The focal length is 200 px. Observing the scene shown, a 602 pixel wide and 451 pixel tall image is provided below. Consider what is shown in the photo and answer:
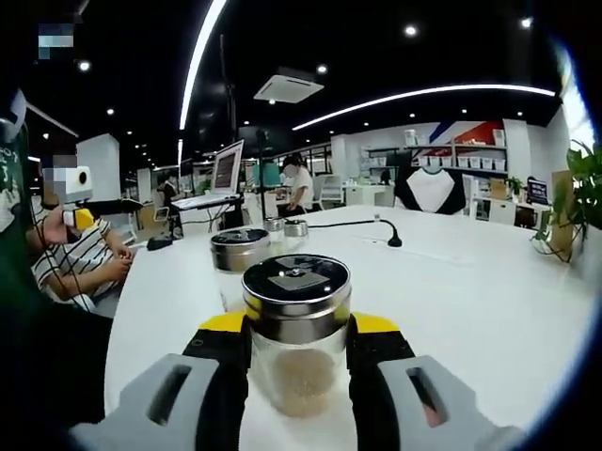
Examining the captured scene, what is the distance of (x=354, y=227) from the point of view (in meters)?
0.651

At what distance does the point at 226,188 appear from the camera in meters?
0.850

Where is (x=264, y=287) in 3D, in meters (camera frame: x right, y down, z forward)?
(-0.016, 0.029, 0.087)

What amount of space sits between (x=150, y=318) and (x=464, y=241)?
0.716m

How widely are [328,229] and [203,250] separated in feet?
1.286

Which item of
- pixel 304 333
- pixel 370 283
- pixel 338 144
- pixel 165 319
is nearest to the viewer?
pixel 304 333

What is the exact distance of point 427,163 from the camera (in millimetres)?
4081

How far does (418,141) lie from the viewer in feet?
13.607

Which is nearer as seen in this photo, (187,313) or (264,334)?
(264,334)

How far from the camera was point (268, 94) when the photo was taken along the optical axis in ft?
9.422

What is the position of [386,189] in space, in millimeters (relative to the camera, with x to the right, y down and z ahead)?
(1785, -732, 3764)

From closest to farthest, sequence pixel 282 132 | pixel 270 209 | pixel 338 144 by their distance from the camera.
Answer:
pixel 282 132 < pixel 270 209 < pixel 338 144

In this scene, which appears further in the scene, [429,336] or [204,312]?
[204,312]

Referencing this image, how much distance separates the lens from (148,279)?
1.030ft

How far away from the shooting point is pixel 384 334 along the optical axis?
0.074 m

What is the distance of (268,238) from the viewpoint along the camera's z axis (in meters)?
0.163

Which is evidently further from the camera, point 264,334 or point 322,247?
point 322,247

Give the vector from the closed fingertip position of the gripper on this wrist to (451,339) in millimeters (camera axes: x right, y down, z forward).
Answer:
(157, 72, 14)

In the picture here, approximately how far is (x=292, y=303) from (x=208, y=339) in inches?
1.62

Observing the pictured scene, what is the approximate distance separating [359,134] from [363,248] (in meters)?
6.178

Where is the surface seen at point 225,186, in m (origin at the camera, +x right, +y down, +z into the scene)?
(-0.343, -0.178, 0.864)

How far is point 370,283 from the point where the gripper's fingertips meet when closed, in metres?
0.202

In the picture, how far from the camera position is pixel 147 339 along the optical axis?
0.522 feet

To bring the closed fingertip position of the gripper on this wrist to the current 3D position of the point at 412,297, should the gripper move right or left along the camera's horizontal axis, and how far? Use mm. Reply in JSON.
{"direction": "right", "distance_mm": 152}

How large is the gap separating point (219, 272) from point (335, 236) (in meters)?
0.451

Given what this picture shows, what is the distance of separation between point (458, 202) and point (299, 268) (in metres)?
1.200

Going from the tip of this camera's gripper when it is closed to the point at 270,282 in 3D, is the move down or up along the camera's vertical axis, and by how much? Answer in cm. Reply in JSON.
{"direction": "up", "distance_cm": 2.8}
